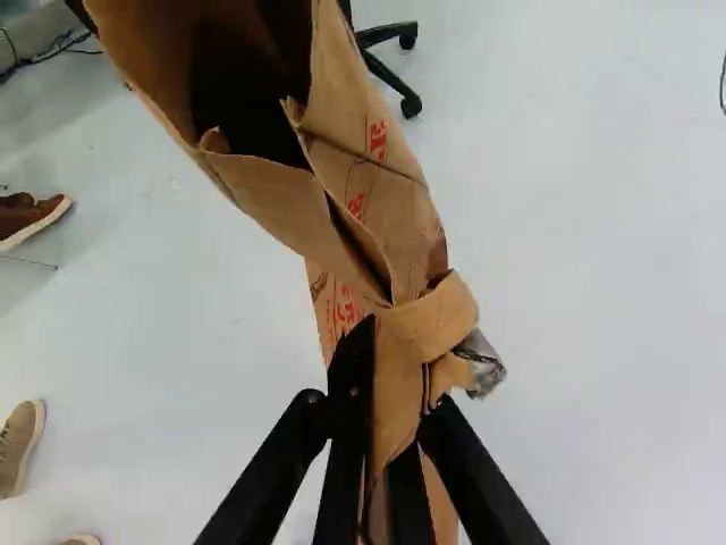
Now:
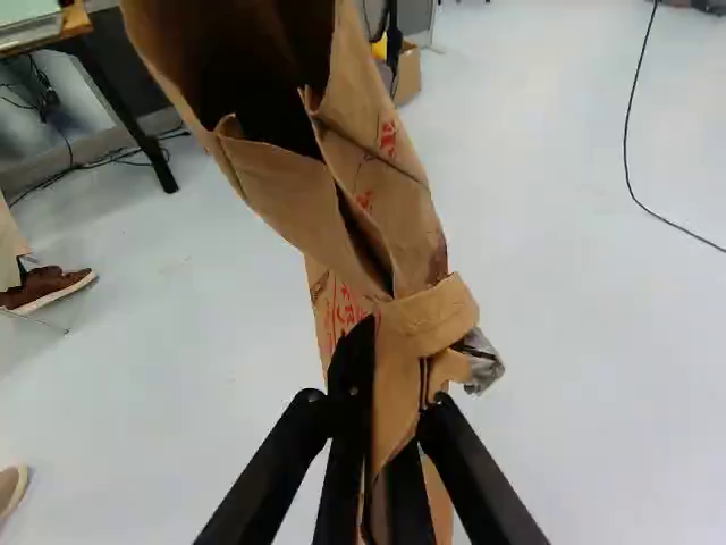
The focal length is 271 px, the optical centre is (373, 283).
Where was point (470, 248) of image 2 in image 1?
[510, 167]
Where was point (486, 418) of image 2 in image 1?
[506, 365]
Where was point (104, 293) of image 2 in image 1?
[86, 222]
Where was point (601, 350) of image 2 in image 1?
[645, 297]
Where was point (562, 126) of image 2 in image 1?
out of view
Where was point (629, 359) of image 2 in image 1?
[673, 308]
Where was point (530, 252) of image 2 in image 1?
[585, 174]
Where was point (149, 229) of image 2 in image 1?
[118, 142]
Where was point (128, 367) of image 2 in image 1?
[129, 306]
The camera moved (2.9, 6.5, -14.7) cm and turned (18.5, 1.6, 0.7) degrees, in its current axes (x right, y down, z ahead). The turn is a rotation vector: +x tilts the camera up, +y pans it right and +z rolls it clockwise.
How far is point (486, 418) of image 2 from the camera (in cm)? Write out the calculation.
Same point in image 1: (506, 365)
Lens distortion: small
Without the rotation = (506, 365) rotated by (-18.5, -1.6, -0.7) degrees = (520, 471)
Disparity in y = 471 − 418 = 53 px
Pixels from centre = 471 − 283 = 188 px
Depth = (focal length × move down − pixels from centre × move ahead) ÷ disparity = (271 × 6.5 − 188 × (-14.7)) ÷ 53 = (1761.5 − (-2763.6)) ÷ 53 = 4525.1 ÷ 53 = 85.4 cm
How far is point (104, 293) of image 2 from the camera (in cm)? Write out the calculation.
Same point in image 1: (86, 222)
Lens distortion: too large to triangulate
Depth ≈ 111.9 cm
